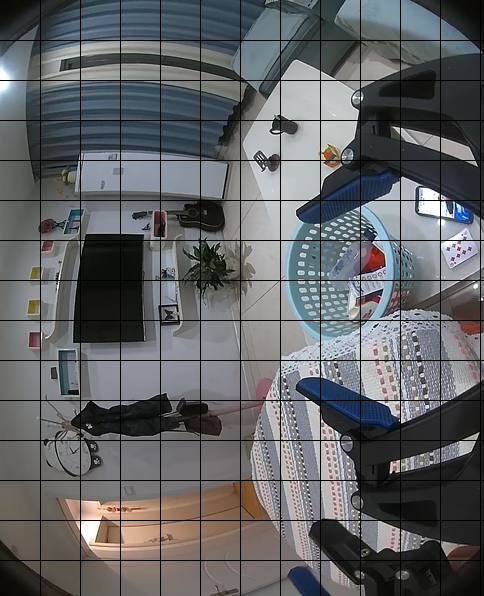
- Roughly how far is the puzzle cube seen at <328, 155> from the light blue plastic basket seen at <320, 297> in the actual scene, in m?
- 0.47 meters.
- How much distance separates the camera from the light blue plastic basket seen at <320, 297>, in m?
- 0.52 meters.
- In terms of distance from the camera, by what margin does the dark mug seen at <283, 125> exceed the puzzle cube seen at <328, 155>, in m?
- 0.15 meters.
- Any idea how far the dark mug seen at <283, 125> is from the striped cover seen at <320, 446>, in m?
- 1.05 meters.
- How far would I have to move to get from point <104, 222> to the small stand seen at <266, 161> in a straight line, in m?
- 1.94 meters.
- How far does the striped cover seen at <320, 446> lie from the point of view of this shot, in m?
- 0.30 meters.
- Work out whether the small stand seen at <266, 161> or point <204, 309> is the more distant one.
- Point <204, 309>.
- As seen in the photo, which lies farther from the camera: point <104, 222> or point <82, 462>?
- Point <104, 222>.
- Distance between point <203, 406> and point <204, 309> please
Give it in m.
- 0.90 meters.
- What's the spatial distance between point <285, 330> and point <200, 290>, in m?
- 0.89 meters.
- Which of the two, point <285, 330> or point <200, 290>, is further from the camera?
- Point <200, 290>.
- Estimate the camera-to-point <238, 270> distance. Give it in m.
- 2.08 meters.
